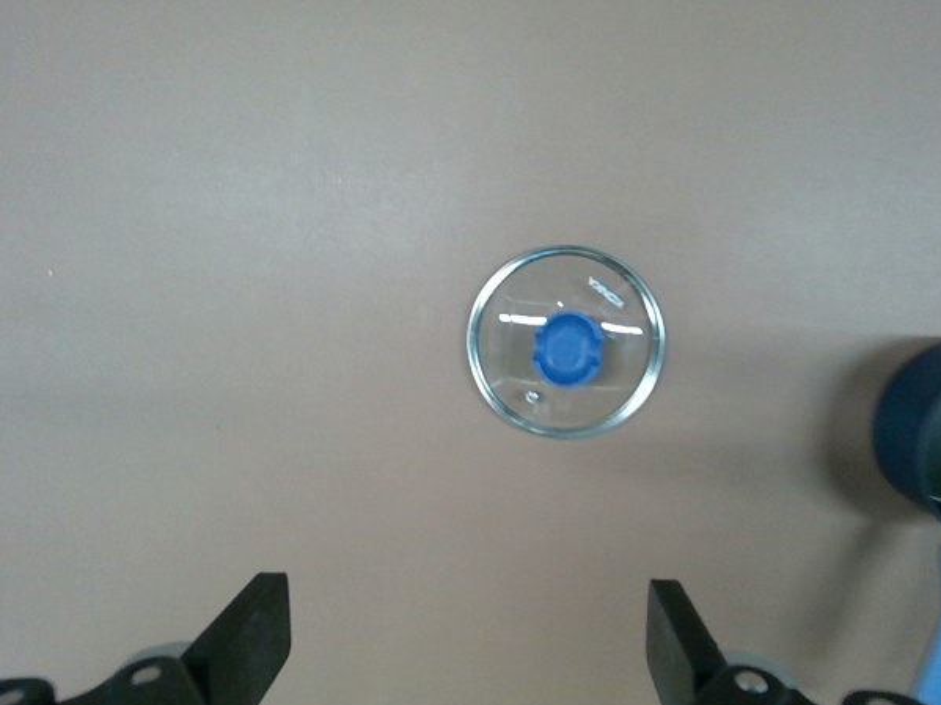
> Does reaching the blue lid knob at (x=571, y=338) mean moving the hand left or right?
right
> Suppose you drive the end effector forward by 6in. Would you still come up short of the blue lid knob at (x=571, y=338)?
Yes
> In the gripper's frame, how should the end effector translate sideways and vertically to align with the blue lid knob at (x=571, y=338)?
Right by 2.4in, up by 2.7in
